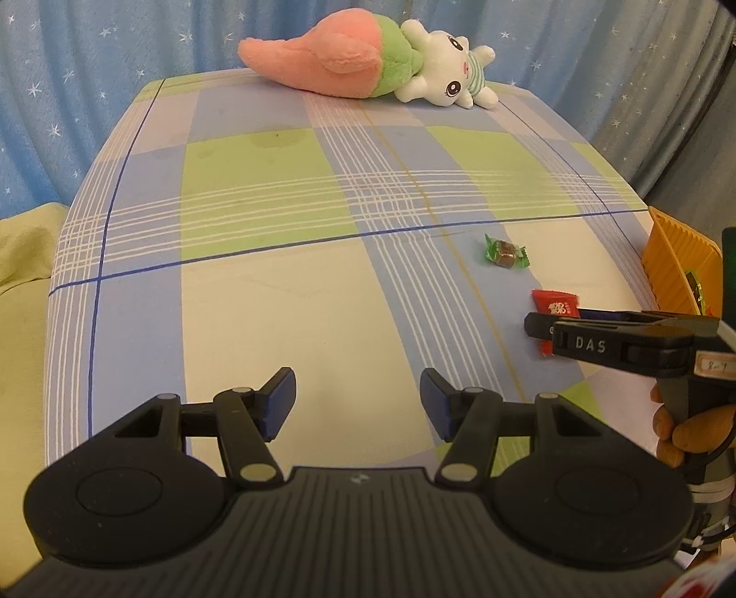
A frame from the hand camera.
Find the real distance, not the image one, between the surface at 291,170 and the surface at 652,270. Measure in cm. Answer: 44.0
If you measured from the camera, how much farther would the surface at 652,270 be than the surface at 250,298 (cm)? Answer: 7.4
How far does the surface at 514,116 lie from the point of view of this shot (cm)? Answer: 49.5
distance camera the surface at 185,187
Measure in cm. Answer: 29.1
Say the depth of the surface at 291,170. Measure in cm. Answer: 32.0
If I'm looking through this camera, how far away is the surface at 346,349 (cm)? Answer: 22.6
What depth does the camera see the surface at 188,358 at (cm)? Answer: 20.5
